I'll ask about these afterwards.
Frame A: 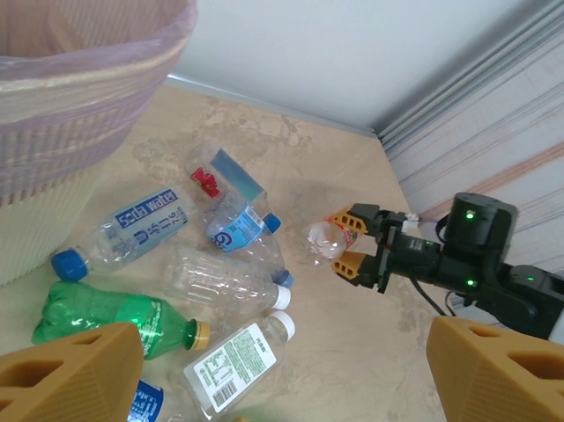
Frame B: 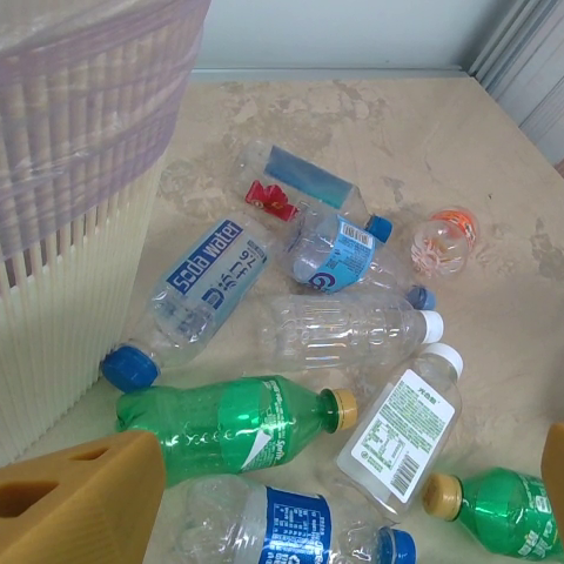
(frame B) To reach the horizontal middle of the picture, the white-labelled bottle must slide left.
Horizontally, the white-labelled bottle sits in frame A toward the left.
